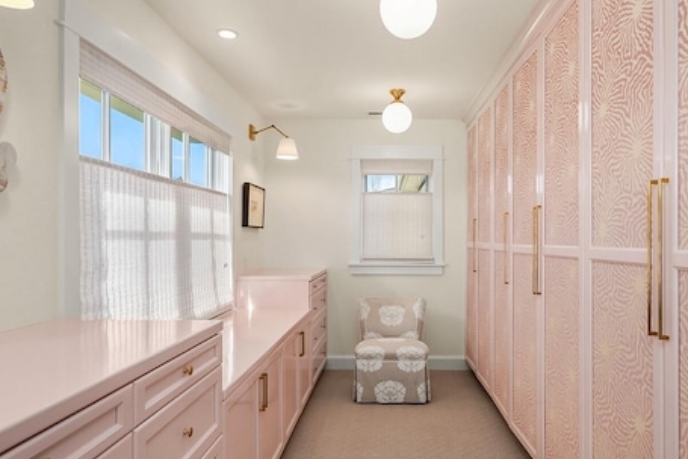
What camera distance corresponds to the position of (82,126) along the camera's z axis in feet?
6.74

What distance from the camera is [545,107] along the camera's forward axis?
2449 millimetres

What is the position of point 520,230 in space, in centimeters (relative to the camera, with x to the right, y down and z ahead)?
(108, 1, 286)

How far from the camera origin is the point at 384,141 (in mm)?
4963

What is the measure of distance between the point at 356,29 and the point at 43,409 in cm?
257

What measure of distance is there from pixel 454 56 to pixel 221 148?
181 cm

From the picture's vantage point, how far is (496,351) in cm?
344

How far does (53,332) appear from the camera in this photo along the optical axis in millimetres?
1525

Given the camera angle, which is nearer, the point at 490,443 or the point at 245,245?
the point at 490,443

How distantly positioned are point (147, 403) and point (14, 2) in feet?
3.63

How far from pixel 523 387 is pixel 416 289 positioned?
215 centimetres

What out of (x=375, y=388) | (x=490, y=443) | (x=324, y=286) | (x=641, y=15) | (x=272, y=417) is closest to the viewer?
(x=641, y=15)

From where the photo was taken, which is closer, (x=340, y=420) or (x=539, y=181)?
(x=539, y=181)

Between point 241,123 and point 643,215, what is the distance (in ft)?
11.2

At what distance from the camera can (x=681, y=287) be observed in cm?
128

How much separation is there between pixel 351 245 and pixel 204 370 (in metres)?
3.41

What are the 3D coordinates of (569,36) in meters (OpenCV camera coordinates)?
(1.02, -0.86, 2.15)

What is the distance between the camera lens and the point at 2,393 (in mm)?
938

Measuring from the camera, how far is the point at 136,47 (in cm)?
241

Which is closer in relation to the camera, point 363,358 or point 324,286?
point 363,358

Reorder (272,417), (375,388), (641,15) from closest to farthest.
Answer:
(641,15) → (272,417) → (375,388)

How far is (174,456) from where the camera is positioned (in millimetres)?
1348

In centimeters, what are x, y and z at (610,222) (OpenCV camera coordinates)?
(99, -2, 171)
